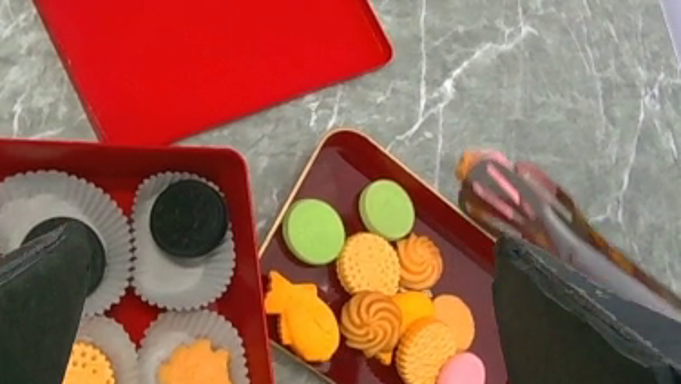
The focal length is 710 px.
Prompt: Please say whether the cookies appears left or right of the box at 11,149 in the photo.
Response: right

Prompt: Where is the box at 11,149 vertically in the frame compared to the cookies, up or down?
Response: up

